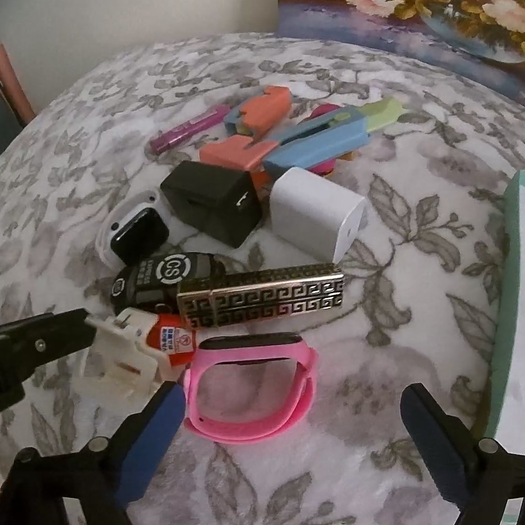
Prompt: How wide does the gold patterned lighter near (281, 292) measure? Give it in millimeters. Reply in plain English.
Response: The real width of the gold patterned lighter near (281, 292) is roughly 23 mm.

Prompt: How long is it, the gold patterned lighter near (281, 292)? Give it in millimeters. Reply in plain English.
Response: Measured end to end, the gold patterned lighter near (281, 292) is approximately 79 mm.

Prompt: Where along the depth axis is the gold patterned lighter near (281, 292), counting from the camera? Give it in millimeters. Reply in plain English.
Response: The picture puts the gold patterned lighter near (281, 292) at a depth of 133 mm.

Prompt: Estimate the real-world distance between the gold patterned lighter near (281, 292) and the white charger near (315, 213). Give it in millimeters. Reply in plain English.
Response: The distance separating the gold patterned lighter near (281, 292) and the white charger near (315, 213) is roughly 41 mm.

